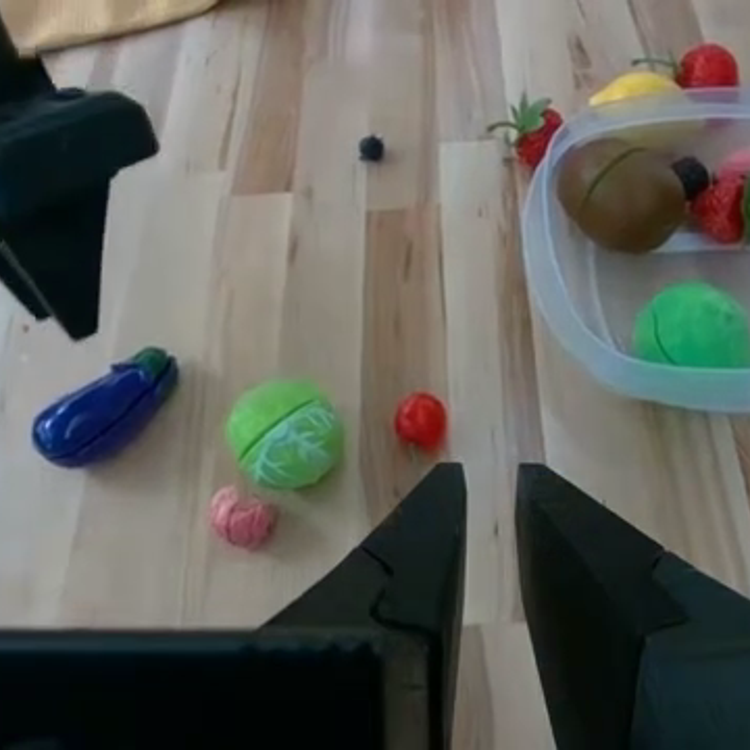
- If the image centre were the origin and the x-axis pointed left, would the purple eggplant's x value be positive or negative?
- positive
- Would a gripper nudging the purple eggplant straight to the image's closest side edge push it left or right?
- left
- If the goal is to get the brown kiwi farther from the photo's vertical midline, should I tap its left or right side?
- left
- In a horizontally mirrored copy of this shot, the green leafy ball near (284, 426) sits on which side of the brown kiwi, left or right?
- right
